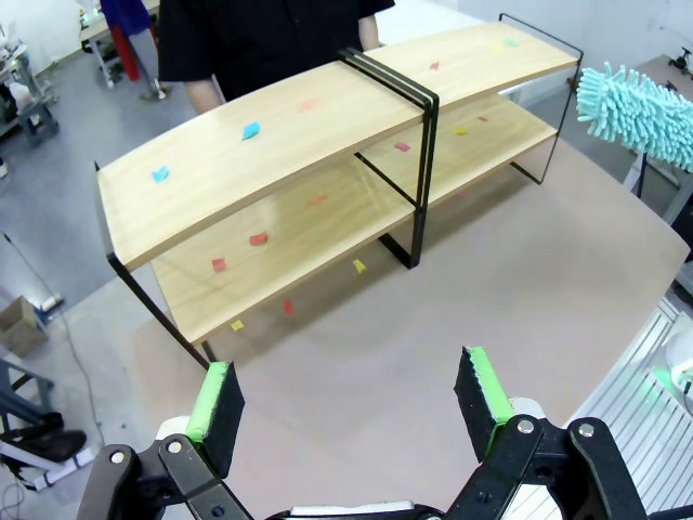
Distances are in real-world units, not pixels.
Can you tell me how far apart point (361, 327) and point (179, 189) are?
392 mm

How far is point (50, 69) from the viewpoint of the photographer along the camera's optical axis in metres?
3.566

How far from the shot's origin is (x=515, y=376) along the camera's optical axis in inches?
23.71

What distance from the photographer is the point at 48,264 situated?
1.854 m

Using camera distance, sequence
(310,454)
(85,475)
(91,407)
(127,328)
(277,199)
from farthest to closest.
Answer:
(127,328), (91,407), (85,475), (277,199), (310,454)

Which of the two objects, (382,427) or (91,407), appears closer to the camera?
(382,427)

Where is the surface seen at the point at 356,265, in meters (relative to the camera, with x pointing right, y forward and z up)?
(0.019, 0.751, 0.000)

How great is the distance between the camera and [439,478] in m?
0.520

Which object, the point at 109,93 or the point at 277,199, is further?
the point at 109,93

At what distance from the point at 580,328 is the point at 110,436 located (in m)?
1.659

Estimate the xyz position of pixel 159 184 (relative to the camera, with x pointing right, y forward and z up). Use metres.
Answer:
(-0.218, 0.417, 0.094)

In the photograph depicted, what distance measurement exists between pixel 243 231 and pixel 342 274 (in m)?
0.218

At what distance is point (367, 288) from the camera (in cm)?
72.1

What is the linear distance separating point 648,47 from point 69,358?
13.769 ft

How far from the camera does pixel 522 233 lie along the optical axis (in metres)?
0.773

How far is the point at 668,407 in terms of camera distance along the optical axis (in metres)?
0.637

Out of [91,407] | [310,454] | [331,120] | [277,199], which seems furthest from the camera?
[91,407]

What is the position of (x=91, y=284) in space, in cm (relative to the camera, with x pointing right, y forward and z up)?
(-133.1, 175.3, -9.7)

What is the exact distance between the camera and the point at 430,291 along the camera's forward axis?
0.709m

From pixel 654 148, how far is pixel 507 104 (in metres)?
0.441

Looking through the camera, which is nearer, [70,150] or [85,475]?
[85,475]

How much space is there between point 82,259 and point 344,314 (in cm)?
188.1

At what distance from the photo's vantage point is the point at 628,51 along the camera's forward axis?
2.163m
